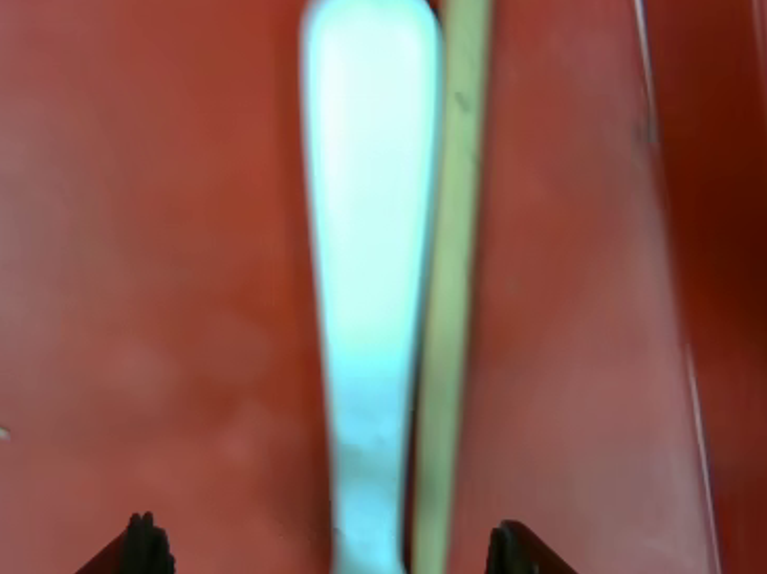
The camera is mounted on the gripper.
[request] Is the miss distance between the gripper's straight path and the white plastic fork at (367, 361) at most 3.8cm? Return JSON.
[reply] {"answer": true}
[request] The thin wooden stick at (451, 300): move left or right to align with the gripper? Return JSON.
[reply] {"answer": "left"}
